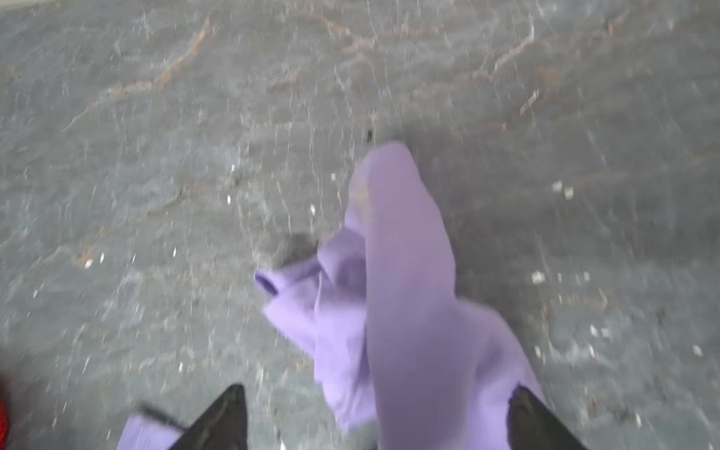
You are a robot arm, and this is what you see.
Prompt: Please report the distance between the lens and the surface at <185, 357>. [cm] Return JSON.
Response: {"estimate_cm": 26.4}

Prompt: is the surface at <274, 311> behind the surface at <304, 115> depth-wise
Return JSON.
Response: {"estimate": false}

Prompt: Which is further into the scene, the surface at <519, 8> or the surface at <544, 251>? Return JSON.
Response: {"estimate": "surface at <519, 8>"}

